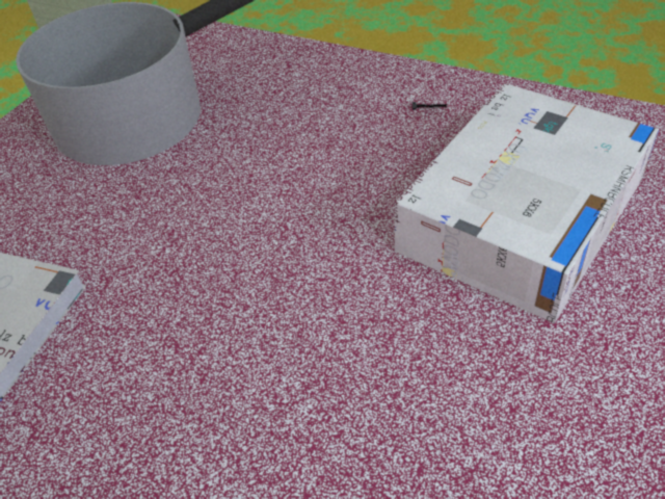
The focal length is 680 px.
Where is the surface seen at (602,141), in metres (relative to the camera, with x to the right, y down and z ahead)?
(0.232, -0.093, 0.585)

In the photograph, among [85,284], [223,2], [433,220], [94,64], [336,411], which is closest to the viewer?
[336,411]

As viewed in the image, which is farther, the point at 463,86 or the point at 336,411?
the point at 463,86

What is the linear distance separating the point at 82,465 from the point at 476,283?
327 millimetres

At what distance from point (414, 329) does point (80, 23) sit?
0.515m

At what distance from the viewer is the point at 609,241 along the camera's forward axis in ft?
1.918

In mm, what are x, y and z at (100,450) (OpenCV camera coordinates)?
(-165, 143, 483)

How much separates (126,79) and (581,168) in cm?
42.0

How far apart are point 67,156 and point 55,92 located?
0.095 meters

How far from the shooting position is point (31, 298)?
560 millimetres

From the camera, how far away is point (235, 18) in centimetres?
223.1

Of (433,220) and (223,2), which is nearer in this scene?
(433,220)

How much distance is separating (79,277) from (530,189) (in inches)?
15.53

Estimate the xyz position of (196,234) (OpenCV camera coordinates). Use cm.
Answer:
(-12.5, -1.4, 62.8)

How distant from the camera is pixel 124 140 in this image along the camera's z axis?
688 millimetres

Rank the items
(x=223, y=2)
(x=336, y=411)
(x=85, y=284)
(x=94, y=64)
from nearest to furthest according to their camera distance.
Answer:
(x=336, y=411) → (x=85, y=284) → (x=223, y=2) → (x=94, y=64)

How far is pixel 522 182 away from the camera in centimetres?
55.7

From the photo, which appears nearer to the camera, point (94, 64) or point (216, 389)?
point (216, 389)

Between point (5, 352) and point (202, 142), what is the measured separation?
0.300m

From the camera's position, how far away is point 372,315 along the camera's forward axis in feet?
1.798

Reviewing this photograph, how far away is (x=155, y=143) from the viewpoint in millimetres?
707

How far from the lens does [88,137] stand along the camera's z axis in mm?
683

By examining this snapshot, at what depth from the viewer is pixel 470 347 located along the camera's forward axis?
1.706 ft
